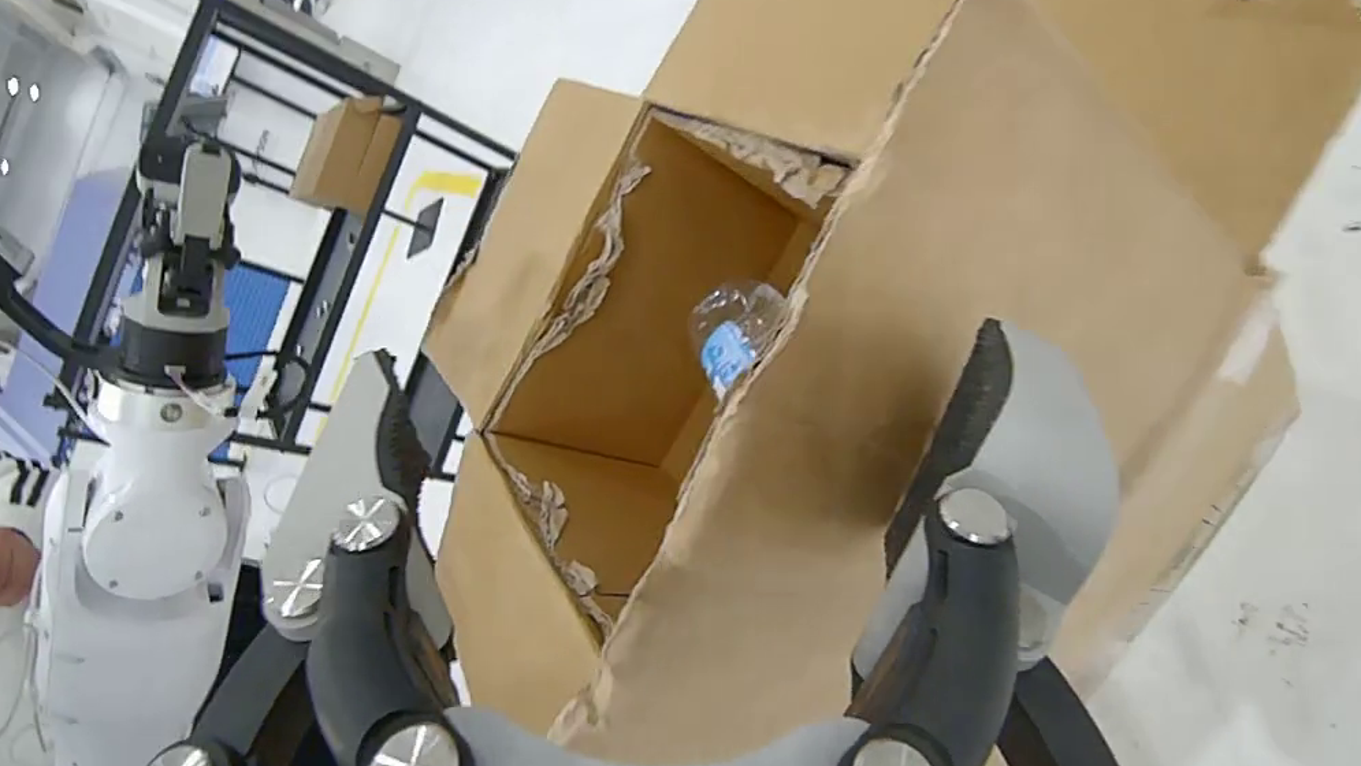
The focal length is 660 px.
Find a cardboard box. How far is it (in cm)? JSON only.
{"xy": [349, 148], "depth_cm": 127.3}
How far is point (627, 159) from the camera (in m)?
0.384
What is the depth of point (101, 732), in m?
0.374
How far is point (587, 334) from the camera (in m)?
0.424
